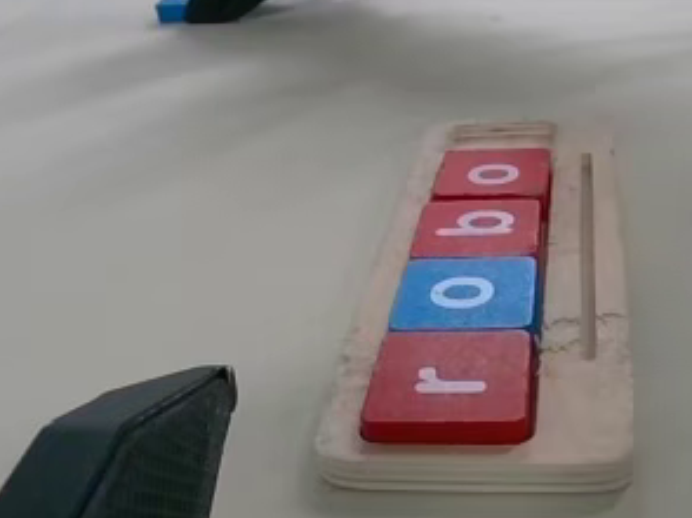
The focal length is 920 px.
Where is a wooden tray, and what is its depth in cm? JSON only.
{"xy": [580, 453], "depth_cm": 16.0}
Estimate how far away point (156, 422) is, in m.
0.080
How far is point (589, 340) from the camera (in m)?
0.188
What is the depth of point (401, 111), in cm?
32.0
